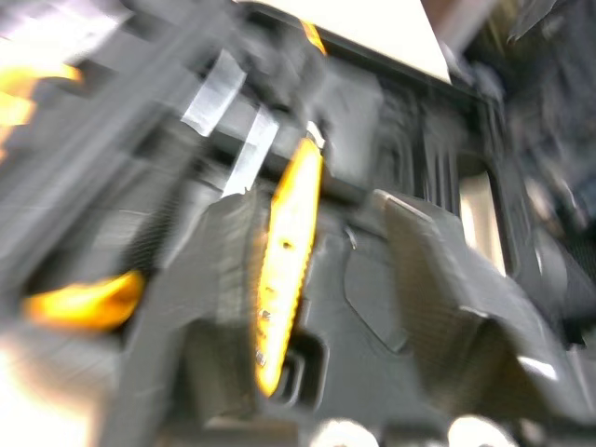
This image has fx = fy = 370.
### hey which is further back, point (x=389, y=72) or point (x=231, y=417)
Point (x=389, y=72)

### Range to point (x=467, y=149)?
22.8 centimeters

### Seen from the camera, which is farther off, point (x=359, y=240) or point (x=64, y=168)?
Point (x=359, y=240)

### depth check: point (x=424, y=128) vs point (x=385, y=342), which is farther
Point (x=424, y=128)

